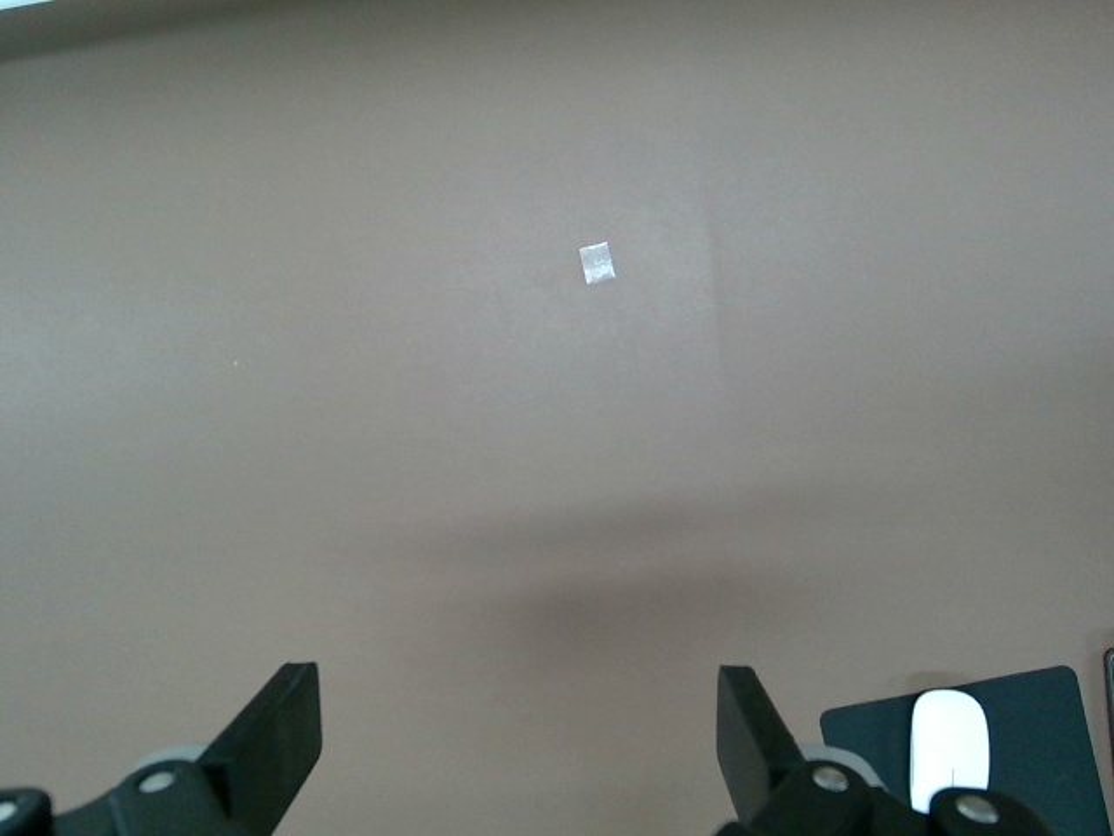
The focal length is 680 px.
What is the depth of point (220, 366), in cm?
59.2
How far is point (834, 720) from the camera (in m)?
0.557
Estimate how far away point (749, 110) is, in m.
0.529
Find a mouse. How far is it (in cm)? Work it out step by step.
Location: (951, 739)
Endpoints: (911, 750), (989, 750)
Apparent span = 989 - 911 = 78 px
Actual span ≈ 5.9 cm
Distance from the camera = focal length * actual span / apparent span = 680 * 5.9 / 78 = 51.4 cm
